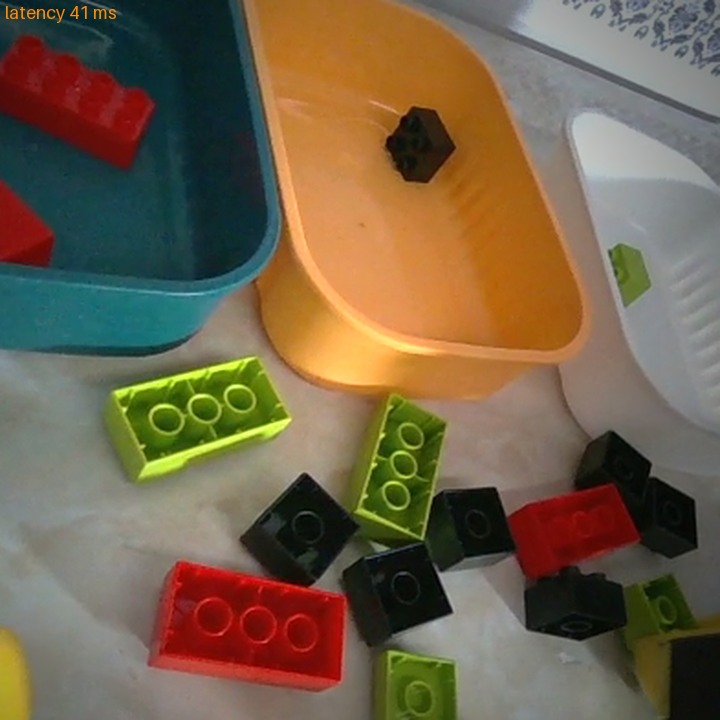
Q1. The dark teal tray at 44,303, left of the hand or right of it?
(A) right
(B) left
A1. (B)

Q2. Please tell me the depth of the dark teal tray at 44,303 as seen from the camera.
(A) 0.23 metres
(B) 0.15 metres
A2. (A)

